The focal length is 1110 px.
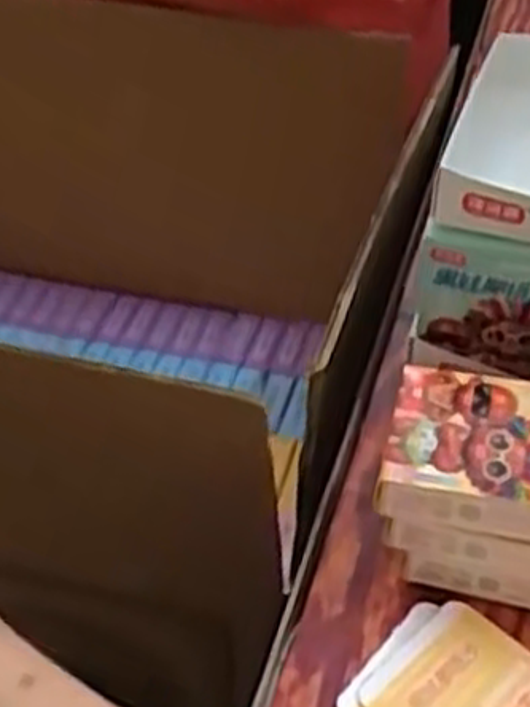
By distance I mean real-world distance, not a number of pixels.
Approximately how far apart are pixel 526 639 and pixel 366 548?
0.075m

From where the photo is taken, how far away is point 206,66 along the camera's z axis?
810mm

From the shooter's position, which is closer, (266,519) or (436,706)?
(436,706)

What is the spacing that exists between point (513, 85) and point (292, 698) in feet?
1.122

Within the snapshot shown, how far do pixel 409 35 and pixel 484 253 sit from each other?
0.309 meters

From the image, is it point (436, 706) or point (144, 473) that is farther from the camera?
point (144, 473)

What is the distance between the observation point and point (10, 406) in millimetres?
561

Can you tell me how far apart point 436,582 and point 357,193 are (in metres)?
0.423

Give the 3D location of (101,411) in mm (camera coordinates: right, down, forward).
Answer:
(-80, 28, 542)

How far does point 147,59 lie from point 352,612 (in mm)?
511

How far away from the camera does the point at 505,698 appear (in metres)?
0.424

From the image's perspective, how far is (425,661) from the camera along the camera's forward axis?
433 millimetres

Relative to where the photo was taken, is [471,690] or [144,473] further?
[144,473]

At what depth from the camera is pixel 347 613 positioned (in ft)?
1.508

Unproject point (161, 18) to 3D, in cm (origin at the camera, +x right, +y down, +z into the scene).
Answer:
(-7.6, -24.6, 80.0)

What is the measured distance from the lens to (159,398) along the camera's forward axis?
52.2 cm

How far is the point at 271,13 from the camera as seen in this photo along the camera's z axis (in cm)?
75.3

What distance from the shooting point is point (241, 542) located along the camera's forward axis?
1.890 feet

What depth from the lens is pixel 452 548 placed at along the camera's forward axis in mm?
443

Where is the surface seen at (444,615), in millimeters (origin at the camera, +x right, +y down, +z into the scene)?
(71, 104, 449)

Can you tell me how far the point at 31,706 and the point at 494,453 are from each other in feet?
0.637
